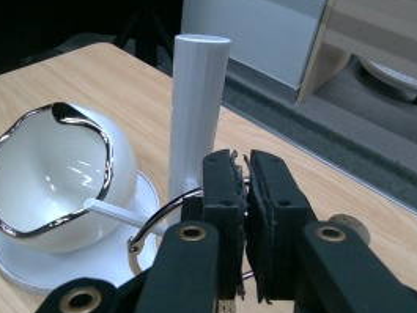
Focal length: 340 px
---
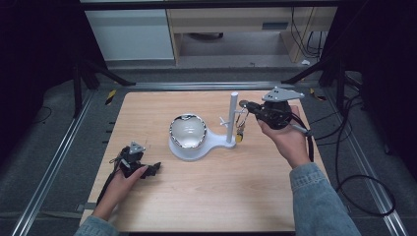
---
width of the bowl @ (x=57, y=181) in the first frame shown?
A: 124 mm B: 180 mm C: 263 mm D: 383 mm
A
